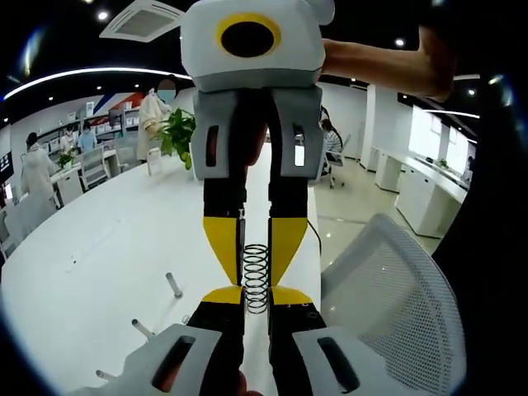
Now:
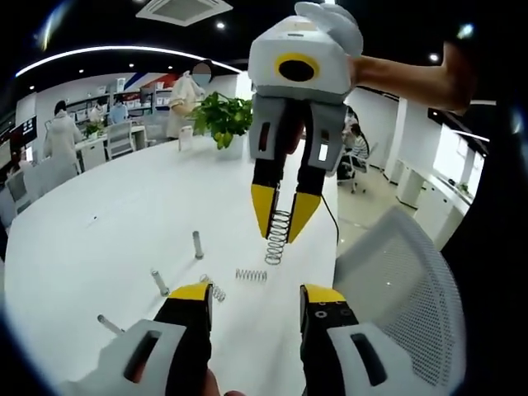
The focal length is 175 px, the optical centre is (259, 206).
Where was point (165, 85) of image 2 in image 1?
[133, 104]
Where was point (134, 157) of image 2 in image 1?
[107, 187]
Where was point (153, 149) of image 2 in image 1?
[124, 176]
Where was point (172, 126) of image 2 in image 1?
[142, 148]
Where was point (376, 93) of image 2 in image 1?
[343, 85]
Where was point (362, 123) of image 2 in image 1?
[332, 117]
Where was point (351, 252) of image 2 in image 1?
[336, 264]
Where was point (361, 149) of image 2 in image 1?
[334, 143]
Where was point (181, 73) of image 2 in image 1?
[147, 90]
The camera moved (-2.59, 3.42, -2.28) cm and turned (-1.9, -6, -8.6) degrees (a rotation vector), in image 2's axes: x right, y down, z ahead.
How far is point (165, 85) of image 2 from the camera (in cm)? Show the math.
Same point in image 1: (133, 104)
Lens distortion: too large to triangulate
Estimated depth ≈ 420.2 cm
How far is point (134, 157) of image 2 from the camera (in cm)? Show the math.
Same point in image 1: (107, 187)
Lens distortion: too large to triangulate
Estimated depth ≈ 79.4 cm
